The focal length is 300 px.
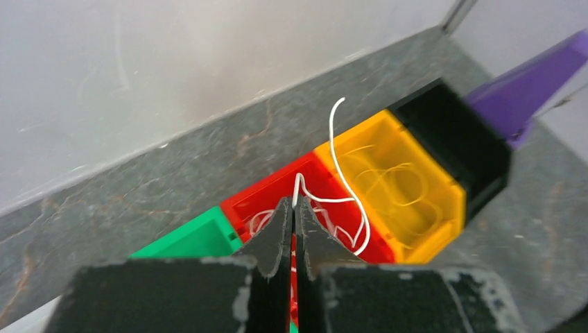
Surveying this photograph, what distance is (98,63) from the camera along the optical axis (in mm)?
264

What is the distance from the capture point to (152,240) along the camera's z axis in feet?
1.126

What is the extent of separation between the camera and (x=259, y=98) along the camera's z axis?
1.494 ft

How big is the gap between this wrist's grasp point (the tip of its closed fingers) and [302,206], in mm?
19

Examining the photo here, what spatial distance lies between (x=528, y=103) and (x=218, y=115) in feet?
1.355

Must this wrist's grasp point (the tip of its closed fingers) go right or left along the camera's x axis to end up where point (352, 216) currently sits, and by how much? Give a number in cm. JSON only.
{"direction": "right", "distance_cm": 6.0}

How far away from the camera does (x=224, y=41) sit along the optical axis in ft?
1.084

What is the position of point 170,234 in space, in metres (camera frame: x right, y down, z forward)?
(-0.118, 0.062, 0.273)

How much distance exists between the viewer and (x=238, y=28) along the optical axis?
1.071 ft

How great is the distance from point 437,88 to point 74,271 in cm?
51.0

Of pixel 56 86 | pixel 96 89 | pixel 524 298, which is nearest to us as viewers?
pixel 56 86

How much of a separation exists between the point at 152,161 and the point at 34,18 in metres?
0.199

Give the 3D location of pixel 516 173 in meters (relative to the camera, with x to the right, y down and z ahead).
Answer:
(0.353, 0.010, 0.480)

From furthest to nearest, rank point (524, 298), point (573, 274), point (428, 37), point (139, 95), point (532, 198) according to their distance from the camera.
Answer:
point (428, 37) → point (532, 198) → point (573, 274) → point (524, 298) → point (139, 95)

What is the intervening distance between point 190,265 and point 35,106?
12.71 inches

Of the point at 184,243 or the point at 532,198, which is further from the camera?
the point at 532,198

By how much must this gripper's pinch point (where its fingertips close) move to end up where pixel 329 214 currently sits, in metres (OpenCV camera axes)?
(0.038, 0.036, 0.203)

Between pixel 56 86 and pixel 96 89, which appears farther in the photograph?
pixel 96 89

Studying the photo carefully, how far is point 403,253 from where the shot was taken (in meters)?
0.341

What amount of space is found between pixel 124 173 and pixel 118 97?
109 millimetres

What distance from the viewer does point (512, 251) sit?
0.416 metres

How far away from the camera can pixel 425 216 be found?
0.404m

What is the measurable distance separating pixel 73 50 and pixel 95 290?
0.945 ft

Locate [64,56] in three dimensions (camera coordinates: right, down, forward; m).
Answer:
(-0.193, -0.090, 0.243)

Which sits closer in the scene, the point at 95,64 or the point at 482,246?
the point at 95,64

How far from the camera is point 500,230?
16.82 inches

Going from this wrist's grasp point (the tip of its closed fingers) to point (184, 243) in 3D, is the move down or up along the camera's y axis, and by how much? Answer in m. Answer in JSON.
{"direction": "down", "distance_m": 0.055}
